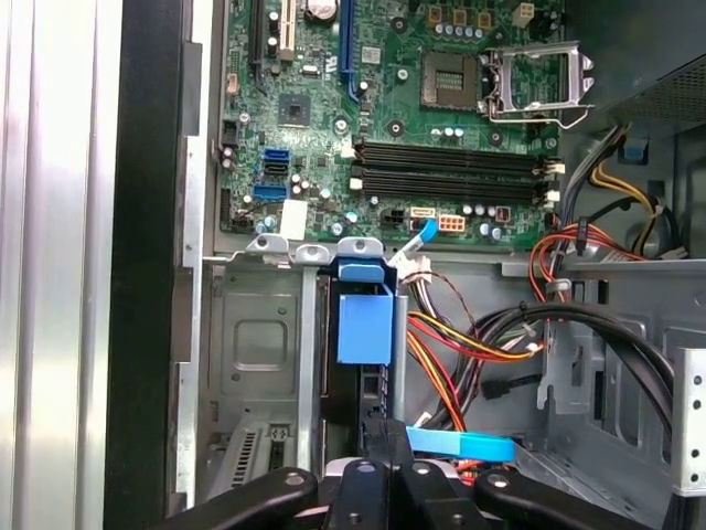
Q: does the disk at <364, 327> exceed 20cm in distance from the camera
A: no
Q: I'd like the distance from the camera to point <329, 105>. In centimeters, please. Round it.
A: 31cm
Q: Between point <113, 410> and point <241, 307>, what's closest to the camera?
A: point <113, 410>
